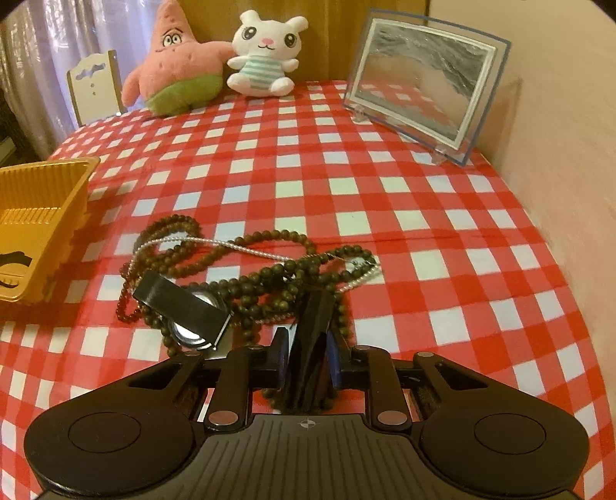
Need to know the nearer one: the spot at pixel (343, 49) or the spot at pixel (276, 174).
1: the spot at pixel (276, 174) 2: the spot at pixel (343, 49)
1
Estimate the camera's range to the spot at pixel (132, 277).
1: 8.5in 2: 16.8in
1
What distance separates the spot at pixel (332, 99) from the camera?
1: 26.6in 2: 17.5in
2
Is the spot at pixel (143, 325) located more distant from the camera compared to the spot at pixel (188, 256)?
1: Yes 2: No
2
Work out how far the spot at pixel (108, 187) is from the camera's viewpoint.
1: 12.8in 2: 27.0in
1
